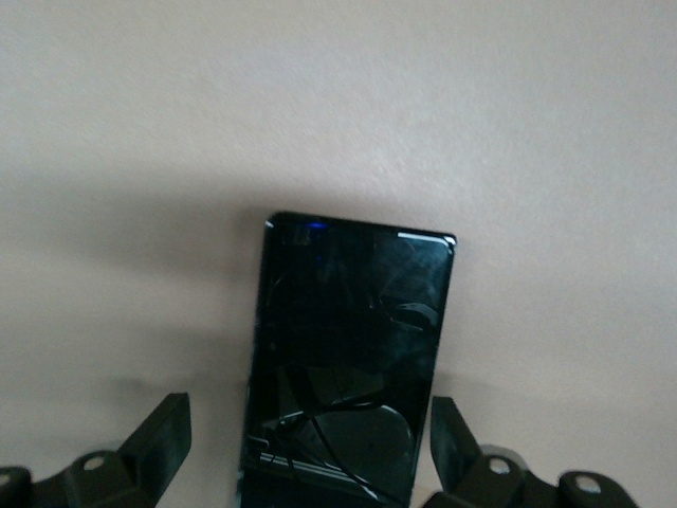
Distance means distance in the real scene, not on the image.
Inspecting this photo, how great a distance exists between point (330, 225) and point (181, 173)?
2.40 inches

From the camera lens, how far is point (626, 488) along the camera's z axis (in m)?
0.185

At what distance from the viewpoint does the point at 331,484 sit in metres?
0.164

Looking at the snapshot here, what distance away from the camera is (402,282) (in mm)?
150

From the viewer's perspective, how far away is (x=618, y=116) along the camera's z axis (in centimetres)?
15.8

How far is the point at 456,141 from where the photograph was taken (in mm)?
157

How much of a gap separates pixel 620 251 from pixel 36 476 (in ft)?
0.860

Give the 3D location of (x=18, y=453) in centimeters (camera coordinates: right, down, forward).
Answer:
(-13.5, 8.3, 17.0)

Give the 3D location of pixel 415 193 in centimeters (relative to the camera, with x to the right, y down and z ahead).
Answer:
(2.9, -2.4, 16.0)

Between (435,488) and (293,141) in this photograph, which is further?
(435,488)

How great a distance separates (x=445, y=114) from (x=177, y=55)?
0.102m

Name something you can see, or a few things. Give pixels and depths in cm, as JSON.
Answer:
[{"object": "long black slab phone", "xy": [349, 365], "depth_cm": 15.5}]

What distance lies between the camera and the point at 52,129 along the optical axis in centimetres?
15.1

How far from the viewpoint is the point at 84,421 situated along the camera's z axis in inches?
6.65

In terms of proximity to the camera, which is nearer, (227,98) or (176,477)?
(227,98)

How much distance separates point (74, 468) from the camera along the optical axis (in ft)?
0.337

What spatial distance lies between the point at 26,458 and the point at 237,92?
174mm
